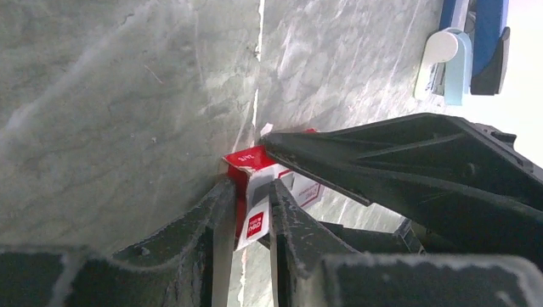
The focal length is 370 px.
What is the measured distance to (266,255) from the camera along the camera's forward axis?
0.692 feet

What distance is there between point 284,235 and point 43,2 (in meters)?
0.074

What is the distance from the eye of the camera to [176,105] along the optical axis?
117mm

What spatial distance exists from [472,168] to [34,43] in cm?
14.1

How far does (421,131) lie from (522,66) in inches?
24.26

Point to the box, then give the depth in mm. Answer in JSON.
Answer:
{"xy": [254, 215], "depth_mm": 154}

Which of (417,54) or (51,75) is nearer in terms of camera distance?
(51,75)

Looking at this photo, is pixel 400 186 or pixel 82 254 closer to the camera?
pixel 82 254

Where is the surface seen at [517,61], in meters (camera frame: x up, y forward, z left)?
(0.160, 0.631, -0.428)

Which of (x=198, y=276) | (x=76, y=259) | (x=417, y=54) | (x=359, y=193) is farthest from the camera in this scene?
(x=417, y=54)

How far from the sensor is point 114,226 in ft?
0.377

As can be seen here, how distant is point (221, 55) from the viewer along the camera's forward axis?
125 mm

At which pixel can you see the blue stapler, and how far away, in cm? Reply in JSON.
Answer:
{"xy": [483, 6], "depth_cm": 30.4}

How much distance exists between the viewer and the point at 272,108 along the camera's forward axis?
162 mm

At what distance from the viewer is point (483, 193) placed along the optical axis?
110 millimetres

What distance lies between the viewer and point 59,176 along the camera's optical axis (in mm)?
94

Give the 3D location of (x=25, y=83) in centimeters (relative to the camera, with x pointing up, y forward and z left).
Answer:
(1.6, 8.0, 5.5)

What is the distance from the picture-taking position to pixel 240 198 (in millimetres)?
147

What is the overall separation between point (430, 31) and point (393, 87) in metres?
0.072
